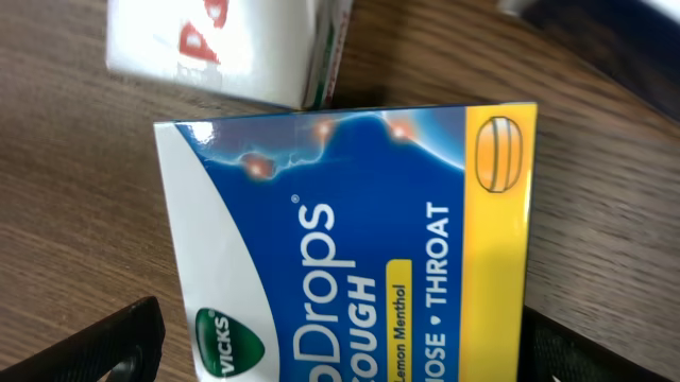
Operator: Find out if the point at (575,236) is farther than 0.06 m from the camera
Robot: yes
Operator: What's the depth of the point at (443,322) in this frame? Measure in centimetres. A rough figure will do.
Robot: 7 cm
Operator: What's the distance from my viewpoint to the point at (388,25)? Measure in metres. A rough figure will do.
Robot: 0.09 m
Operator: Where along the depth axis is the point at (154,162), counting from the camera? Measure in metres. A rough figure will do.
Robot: 0.11 m
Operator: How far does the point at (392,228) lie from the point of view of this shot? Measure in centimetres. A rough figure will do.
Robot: 7 cm
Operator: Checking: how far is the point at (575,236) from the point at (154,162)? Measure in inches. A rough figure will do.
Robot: 5 in
